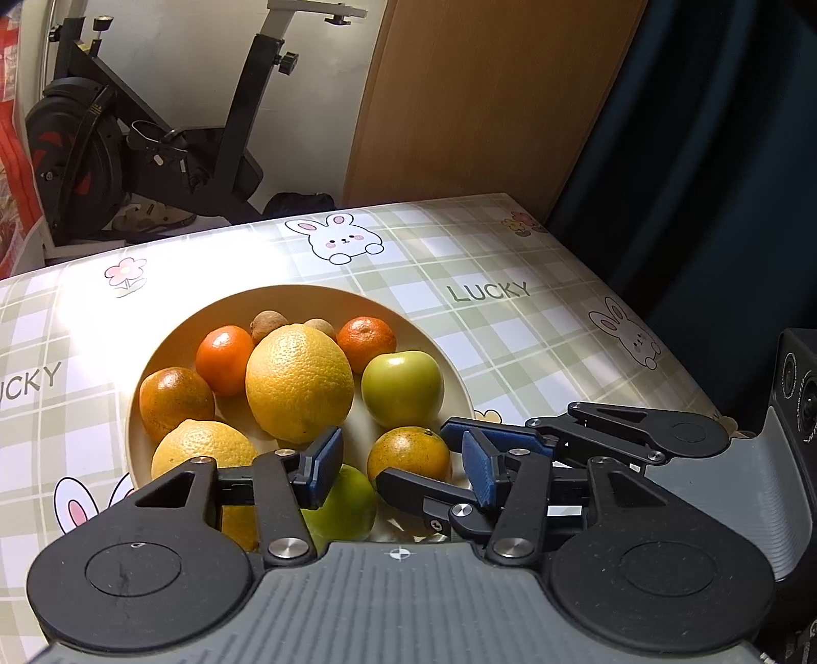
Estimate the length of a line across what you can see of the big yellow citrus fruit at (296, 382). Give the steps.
Actual span: about 5.3 cm
Edges: (251, 409), (345, 355)
Apparent span = sqrt((345 - 251)^2 + (409 - 355)^2) = 108 px
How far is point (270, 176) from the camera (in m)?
1.076
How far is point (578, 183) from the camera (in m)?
0.472
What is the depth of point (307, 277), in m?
0.292
